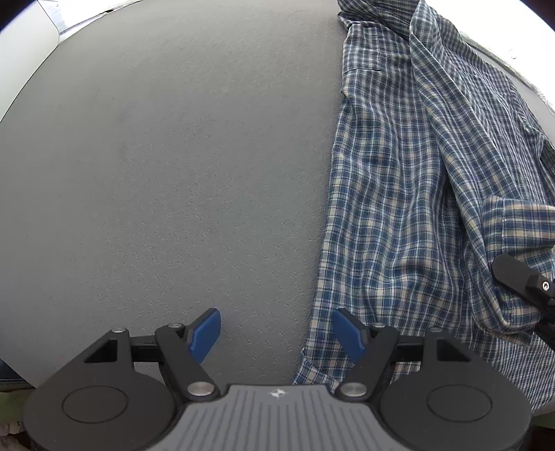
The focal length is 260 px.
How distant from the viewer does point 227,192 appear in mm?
183

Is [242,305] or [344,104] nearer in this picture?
[242,305]

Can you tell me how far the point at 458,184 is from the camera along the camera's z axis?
15.9 centimetres

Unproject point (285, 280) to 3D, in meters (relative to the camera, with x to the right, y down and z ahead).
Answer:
(0.006, 0.018, 0.170)

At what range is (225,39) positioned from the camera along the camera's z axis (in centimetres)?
23.1

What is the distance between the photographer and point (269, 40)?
0.760 ft

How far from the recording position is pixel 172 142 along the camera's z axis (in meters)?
0.192

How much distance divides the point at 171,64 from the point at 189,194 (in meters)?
0.183

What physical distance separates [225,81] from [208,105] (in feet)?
0.124

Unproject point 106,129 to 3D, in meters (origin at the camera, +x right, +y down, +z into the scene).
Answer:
(-0.168, -0.122, 0.195)

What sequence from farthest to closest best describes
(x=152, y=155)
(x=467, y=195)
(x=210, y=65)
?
(x=210, y=65), (x=152, y=155), (x=467, y=195)

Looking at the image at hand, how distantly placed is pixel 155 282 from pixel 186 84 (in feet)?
0.640

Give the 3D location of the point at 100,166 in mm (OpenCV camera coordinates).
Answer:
(-159, -79, 185)

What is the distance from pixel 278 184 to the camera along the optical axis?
7.32 inches

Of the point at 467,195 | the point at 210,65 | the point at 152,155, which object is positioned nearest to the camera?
the point at 467,195

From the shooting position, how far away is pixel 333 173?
0.607ft

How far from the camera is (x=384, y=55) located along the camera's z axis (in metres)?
0.209

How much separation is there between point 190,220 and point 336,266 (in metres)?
0.106

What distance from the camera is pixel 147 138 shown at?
192mm

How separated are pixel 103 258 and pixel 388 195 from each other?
0.227 metres

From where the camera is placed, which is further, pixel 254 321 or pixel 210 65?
pixel 210 65

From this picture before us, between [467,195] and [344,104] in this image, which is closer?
[467,195]

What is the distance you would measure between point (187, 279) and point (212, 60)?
234 mm
